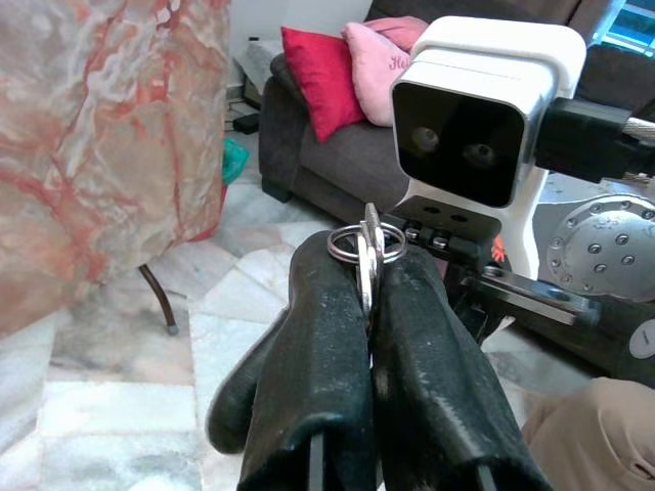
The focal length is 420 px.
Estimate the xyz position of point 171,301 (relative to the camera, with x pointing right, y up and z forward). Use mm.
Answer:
(-445, -147, 1142)

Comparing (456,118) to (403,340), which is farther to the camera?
(456,118)

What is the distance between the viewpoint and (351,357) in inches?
2.42

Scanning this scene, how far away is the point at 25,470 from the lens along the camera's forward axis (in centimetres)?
77.6

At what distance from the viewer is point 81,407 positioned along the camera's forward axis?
2.883ft

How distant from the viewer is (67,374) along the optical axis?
919mm

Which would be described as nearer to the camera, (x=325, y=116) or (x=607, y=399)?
(x=607, y=399)

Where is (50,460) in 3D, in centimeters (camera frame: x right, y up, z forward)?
(-54.2, -40.9, 79.6)

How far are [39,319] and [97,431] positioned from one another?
0.271 meters

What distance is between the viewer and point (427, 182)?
5.83 inches

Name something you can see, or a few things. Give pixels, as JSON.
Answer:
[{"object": "key ring", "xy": [360, 246]}]

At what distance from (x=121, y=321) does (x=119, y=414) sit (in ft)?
0.832

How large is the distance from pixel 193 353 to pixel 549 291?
1028 millimetres

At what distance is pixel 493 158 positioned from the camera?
12.5 cm

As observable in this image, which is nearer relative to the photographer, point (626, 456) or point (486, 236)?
point (486, 236)

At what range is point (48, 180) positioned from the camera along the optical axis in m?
0.660

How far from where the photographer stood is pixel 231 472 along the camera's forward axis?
85.9 centimetres
